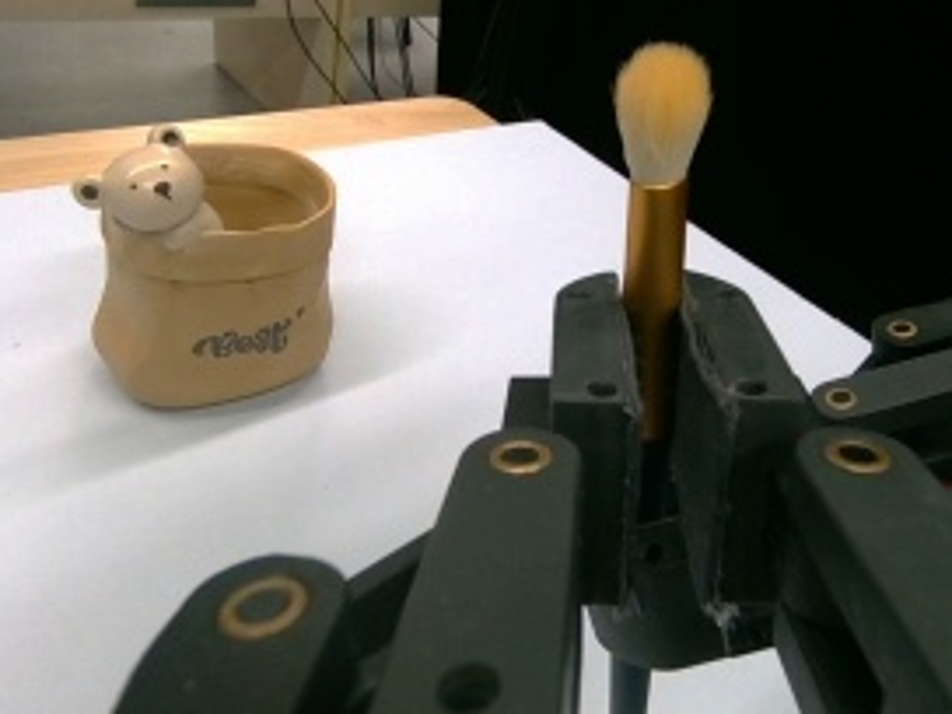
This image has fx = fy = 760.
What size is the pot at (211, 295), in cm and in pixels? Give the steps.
Actual size ≈ 9.8 cm
Opposite edges: (204, 145), (204, 404)
Size in the image = 404 - 145 = 259 px
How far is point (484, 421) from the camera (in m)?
0.31
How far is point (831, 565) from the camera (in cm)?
6.3
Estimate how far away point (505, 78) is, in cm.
144.4
